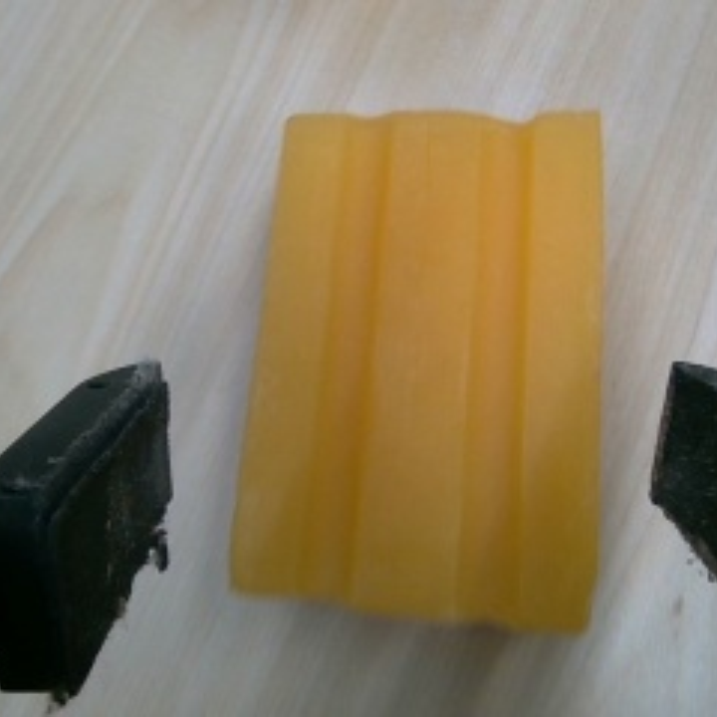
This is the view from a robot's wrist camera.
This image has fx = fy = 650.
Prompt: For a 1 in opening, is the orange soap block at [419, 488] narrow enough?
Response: no

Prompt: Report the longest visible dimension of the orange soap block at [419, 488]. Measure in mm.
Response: Estimated 104 mm.

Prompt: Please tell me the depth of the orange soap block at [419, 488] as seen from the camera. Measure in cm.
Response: 12.6 cm.

